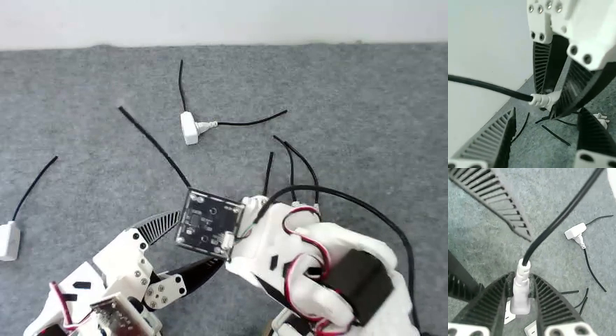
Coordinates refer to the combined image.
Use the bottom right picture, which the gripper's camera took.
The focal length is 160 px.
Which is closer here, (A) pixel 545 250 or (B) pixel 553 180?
(A) pixel 545 250

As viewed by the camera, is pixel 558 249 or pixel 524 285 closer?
pixel 524 285

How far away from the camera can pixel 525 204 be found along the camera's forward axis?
356 mm

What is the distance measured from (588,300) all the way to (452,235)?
0.32 meters

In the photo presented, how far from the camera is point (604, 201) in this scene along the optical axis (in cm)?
45.2

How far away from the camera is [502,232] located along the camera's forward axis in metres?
0.32

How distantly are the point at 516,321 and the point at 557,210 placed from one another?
26.5cm

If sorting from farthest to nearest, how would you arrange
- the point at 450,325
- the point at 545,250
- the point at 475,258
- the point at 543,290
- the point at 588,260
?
the point at 588,260
the point at 545,250
the point at 475,258
the point at 543,290
the point at 450,325

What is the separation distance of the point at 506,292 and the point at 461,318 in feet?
0.12

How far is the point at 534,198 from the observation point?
0.37 m

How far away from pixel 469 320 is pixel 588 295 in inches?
13.68

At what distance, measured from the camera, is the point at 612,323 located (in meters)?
0.39

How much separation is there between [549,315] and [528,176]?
1.169 ft

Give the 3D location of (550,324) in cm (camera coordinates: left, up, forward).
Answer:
(-0.9, -3.6, 7.9)

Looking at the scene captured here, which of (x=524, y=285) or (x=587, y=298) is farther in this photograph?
(x=587, y=298)

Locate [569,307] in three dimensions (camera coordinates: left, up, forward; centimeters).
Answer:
(-2.1, -3.1, 9.0)

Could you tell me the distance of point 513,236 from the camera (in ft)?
1.09

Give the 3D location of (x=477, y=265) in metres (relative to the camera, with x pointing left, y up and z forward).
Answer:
(0.102, -0.026, 0.295)

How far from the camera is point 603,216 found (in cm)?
43.8

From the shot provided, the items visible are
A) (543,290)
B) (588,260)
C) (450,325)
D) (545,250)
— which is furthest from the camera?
(588,260)

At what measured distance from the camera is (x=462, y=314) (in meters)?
0.08

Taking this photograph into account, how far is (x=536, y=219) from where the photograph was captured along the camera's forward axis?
360 millimetres
